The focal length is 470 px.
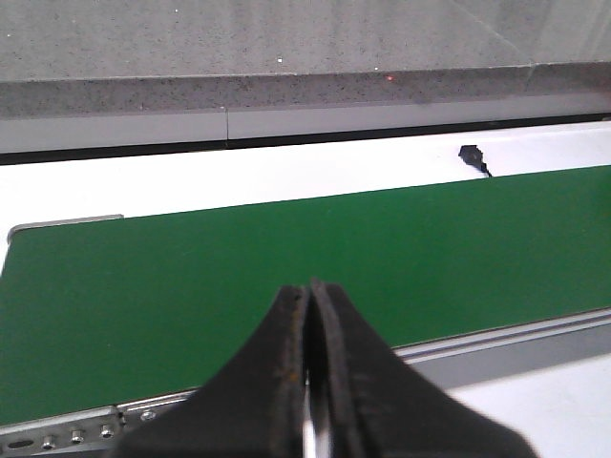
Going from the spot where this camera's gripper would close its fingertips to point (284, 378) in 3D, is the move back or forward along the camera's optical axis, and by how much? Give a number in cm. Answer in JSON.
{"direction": "back", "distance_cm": 4.6}

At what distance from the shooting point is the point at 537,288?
1.147 feet

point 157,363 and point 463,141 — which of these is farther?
point 463,141

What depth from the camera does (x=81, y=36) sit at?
0.54 meters

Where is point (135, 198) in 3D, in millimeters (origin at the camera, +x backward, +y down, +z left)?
(-488, -11, 177)

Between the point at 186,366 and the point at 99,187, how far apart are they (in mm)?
283

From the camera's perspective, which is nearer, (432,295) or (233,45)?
(432,295)

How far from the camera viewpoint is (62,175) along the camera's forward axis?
1.656 ft

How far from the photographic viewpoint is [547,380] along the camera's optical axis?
14.46 inches

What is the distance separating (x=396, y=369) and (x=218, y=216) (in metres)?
0.32

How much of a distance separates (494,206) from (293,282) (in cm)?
20.1

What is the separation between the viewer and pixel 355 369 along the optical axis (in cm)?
7.3

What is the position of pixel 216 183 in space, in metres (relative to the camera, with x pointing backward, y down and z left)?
(-0.517, -0.029, 0.099)

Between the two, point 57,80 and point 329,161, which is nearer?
point 57,80

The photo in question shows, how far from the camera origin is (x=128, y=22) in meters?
0.59

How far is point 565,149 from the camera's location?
2.073 ft

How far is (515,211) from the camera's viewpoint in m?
0.42

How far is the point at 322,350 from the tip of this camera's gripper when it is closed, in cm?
2.6

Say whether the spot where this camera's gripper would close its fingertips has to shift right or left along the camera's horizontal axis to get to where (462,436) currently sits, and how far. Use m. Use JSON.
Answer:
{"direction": "right", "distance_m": 0.018}

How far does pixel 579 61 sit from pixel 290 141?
1.250ft

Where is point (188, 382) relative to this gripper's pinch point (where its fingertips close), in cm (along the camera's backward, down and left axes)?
(-15.9, 6.7, 6.8)

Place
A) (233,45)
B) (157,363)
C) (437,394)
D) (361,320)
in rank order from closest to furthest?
(437,394) < (361,320) < (157,363) < (233,45)

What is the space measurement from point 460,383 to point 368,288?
10.7cm

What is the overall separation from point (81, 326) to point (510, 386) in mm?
308

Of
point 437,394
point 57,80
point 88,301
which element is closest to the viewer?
point 437,394

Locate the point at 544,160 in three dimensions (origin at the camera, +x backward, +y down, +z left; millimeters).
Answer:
(-607, -63, -305)

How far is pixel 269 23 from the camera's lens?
24.63 inches
